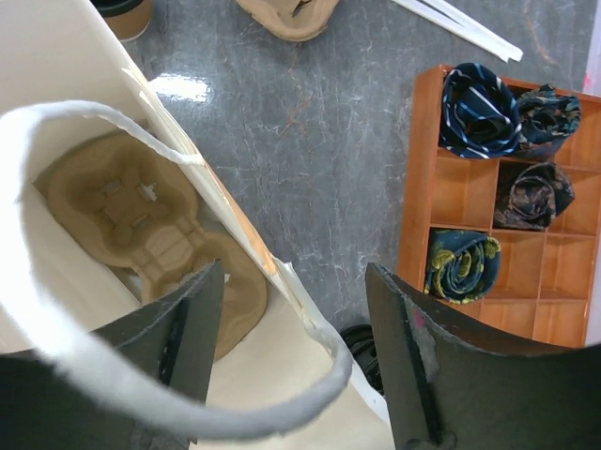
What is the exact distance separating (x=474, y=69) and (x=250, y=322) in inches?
13.60

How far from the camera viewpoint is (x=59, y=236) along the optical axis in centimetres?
29.6

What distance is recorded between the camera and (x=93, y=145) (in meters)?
0.309

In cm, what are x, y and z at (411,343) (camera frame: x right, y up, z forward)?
(2.9, -3.0, 9.4)

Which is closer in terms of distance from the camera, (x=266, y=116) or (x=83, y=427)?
(x=83, y=427)

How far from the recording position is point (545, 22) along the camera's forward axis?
0.476m

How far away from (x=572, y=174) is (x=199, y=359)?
54.9 cm

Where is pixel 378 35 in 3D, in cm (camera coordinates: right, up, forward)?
(9.2, 21.9, 41.7)

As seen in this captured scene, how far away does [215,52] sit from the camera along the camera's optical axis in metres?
0.373

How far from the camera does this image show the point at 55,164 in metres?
0.302

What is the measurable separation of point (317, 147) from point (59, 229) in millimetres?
261

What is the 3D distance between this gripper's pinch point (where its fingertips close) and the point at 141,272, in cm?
22.1

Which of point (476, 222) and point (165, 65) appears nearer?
point (165, 65)

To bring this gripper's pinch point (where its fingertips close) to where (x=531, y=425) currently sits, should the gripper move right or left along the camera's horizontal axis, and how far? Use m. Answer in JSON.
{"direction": "right", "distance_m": 0.035}

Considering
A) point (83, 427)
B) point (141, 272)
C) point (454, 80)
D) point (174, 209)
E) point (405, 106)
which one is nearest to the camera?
point (83, 427)

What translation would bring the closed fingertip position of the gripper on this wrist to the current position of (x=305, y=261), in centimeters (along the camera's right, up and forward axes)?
(1.0, -1.9, 26.9)

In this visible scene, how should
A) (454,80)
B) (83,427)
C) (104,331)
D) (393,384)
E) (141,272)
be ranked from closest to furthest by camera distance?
(83,427), (104,331), (393,384), (141,272), (454,80)

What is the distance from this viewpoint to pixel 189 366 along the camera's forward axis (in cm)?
10.6

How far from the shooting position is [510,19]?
1.514 feet

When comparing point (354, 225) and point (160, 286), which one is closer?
point (160, 286)

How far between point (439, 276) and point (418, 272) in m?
0.022

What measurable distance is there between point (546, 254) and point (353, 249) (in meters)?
0.288

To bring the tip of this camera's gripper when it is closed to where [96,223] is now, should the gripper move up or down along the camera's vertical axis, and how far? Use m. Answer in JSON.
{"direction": "up", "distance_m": 0.023}

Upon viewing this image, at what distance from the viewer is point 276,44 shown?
0.388 m

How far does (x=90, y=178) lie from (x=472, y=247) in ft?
1.283

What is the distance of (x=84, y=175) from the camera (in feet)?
1.016

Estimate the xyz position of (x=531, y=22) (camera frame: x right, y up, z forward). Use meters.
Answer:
(0.301, 0.264, 0.470)
